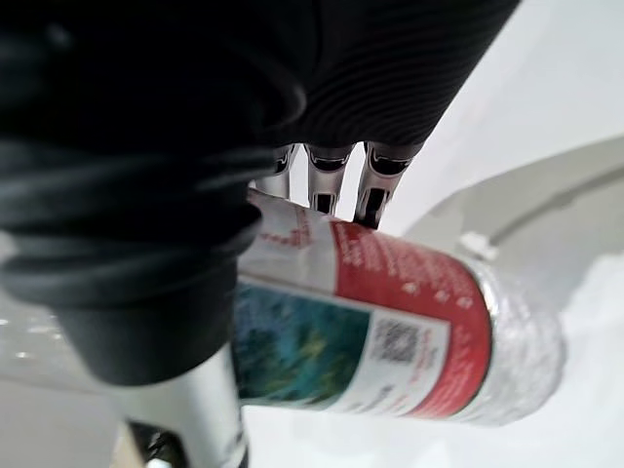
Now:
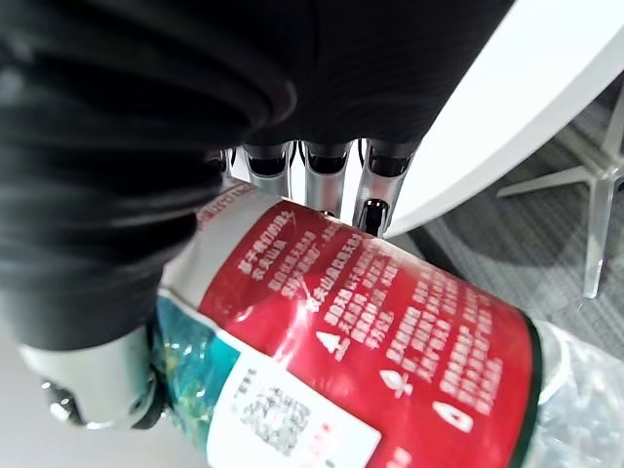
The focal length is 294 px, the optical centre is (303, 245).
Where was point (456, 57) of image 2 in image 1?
on the gripper
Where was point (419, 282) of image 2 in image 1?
moved
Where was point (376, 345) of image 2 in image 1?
moved
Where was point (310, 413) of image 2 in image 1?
moved
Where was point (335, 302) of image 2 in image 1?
moved
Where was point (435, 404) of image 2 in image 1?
moved
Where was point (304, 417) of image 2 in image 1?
moved
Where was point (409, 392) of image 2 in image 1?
moved
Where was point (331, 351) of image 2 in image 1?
moved
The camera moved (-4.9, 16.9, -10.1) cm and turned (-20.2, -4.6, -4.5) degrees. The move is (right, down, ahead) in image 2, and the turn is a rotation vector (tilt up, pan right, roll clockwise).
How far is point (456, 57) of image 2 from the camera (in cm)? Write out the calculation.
Match in image 1: it moves with the camera, so can't triangulate
Estimated depth ≈ 5.3 cm
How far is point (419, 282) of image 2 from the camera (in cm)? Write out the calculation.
Match in image 1: it moved, so can't triangulate
Estimated depth ≈ 8.2 cm
